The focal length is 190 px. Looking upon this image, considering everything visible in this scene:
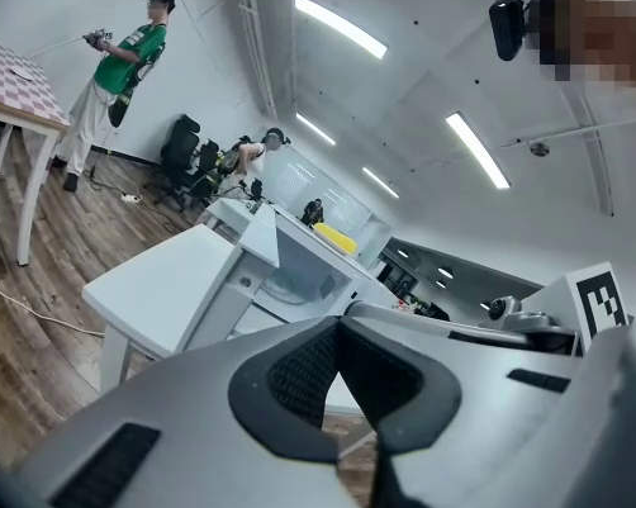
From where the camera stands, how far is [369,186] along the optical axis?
5.46m

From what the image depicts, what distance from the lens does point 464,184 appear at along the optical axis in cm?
325.9

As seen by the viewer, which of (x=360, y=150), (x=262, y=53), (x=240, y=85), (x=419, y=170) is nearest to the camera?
(x=262, y=53)

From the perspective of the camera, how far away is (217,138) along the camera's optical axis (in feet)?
12.39

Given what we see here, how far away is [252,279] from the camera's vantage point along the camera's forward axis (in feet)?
0.44

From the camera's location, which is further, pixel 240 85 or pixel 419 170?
pixel 419 170

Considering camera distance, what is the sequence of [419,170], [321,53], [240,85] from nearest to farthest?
1. [321,53]
2. [240,85]
3. [419,170]

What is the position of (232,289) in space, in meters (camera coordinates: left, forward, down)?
(0.059, 0.129, 0.025)

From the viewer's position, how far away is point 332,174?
533.3cm

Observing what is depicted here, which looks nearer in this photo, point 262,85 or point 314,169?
point 262,85

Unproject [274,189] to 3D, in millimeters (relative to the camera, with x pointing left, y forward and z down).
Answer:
(1294, 5304, -1849)

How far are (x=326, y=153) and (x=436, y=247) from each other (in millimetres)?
4043

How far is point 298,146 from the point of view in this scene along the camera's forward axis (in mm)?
5118

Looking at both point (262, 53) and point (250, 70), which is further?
point (250, 70)

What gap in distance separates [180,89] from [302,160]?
370.4 centimetres

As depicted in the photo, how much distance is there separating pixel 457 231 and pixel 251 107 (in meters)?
5.88

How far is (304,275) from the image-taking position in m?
0.76

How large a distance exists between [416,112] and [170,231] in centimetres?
416.0

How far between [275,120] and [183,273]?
19.252ft

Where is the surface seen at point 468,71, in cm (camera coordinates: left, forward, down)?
(-183.7, 128.5, -220.5)

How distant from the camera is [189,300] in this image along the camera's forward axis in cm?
37.7

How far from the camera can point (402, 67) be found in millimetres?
1900

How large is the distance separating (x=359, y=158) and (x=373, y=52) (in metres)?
4.16
